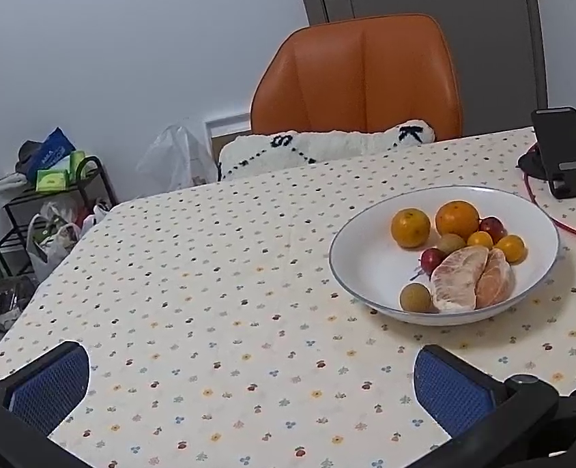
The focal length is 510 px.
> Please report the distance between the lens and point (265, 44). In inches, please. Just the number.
72.4
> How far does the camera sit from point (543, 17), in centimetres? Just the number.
161.7
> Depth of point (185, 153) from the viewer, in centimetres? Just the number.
182.5
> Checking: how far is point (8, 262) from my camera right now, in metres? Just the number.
2.167
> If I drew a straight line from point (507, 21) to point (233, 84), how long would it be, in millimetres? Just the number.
1101
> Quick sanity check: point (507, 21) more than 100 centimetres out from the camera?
yes
